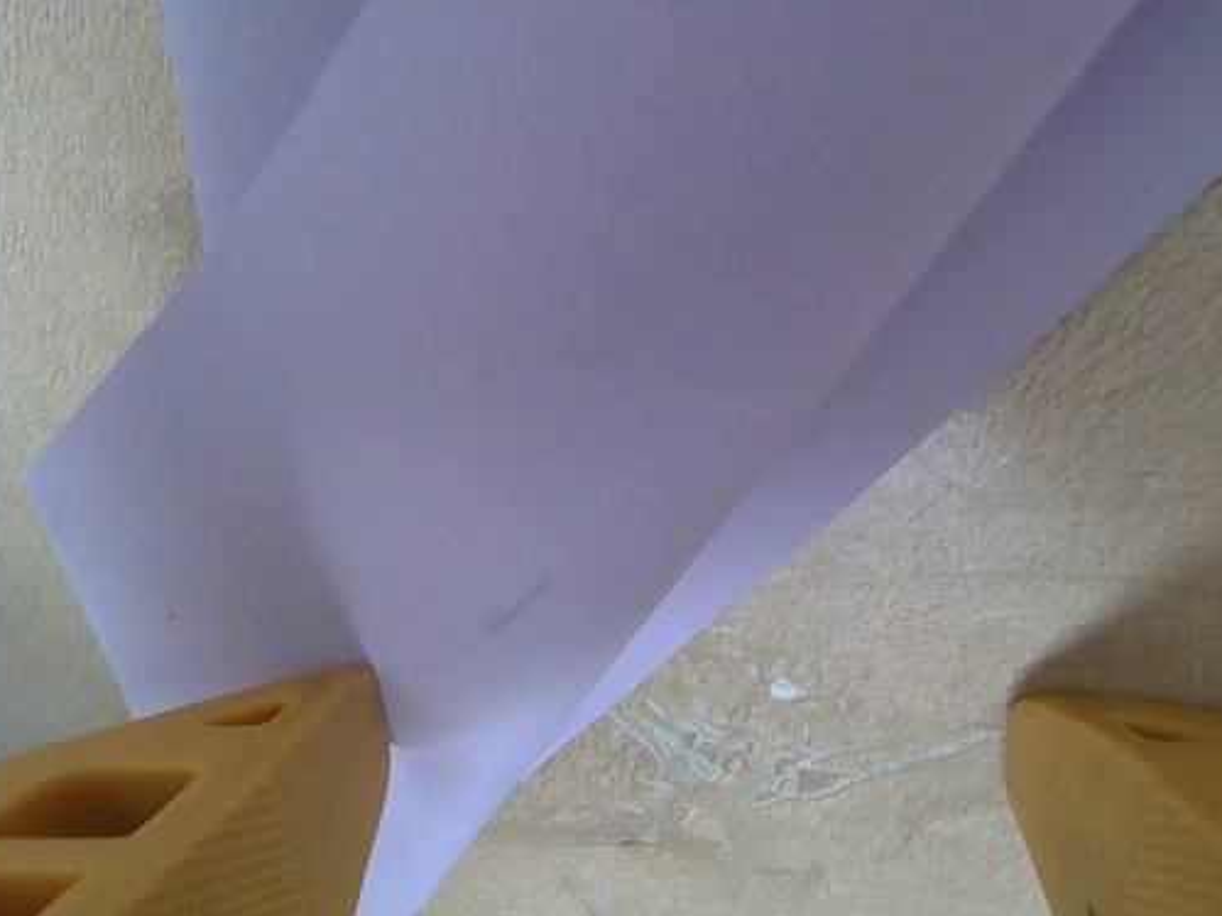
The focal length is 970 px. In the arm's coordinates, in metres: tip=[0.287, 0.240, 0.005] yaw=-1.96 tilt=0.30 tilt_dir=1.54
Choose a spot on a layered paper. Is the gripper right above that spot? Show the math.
Layered paper: pixel (667, 199)
Going straight down, the gripper lands at: (727, 673)
Gap right in the image ≈ -0.003 m
Gap up in the image ≈ 0.054 m
Image right, in the arm's axes = (cos(yaw), sin(yaw)) = (cos(-1.96), sin(-1.96)) = (-0.379, -0.925)
Image up, in the arm's axes = (-sin(yaw), cos(yaw)) = (0.925, -0.379)
Move = gap right × image right + gap up × image up = -0.003 × (-0.379, -0.925) + 0.054 × (0.925, -0.379) = (0.051, -0.018) m
Goal = tip + move = (0.287, 0.240) + (0.051, -0.018) = (0.338, 0.222) m
Length of the move = √(0.051² + (-0.018)²) = 0.054 m
Lined up (within 0.02 m)? 0.054 ≥ 0.02, so no
